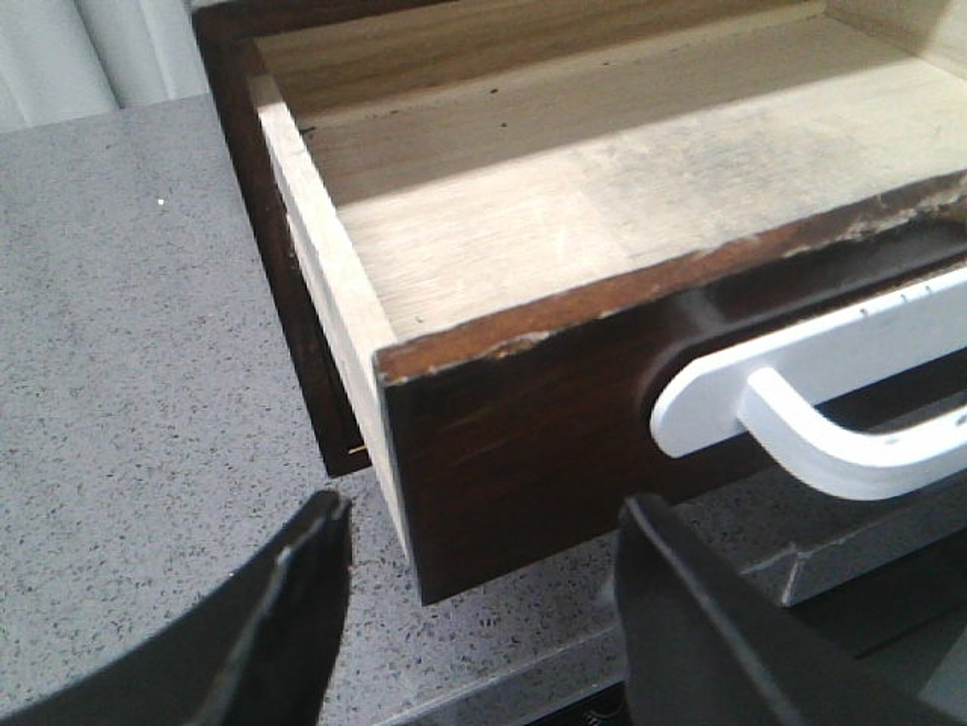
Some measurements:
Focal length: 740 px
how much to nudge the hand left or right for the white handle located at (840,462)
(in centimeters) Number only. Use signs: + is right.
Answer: 6.8
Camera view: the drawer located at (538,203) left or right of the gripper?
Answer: right
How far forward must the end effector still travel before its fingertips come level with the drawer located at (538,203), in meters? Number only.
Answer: 0.202
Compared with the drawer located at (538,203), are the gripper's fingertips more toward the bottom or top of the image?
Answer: bottom
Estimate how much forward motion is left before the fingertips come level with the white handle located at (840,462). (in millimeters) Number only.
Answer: 26
